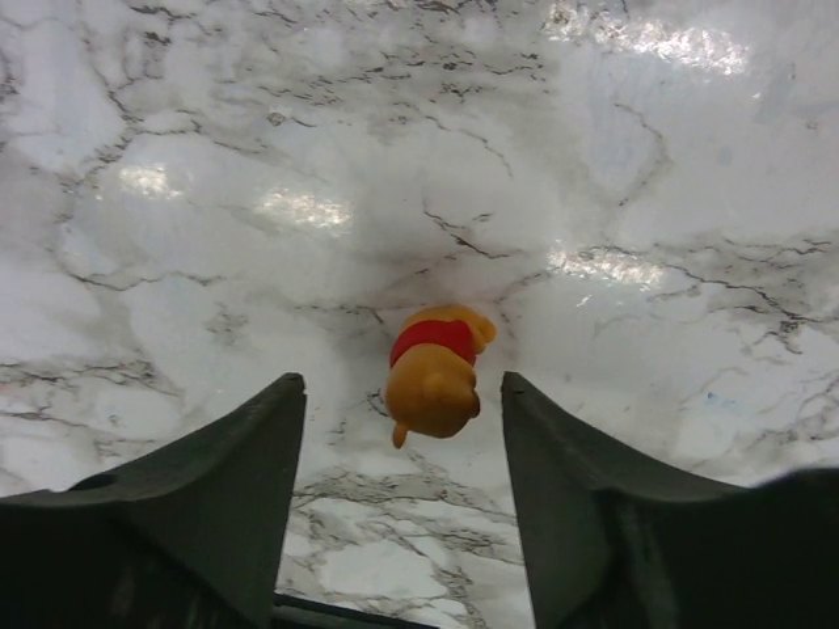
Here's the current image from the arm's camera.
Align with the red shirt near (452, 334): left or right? right
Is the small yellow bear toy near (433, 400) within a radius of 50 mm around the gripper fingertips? yes
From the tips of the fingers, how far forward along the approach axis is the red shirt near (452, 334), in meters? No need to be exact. roughly 0.01 m
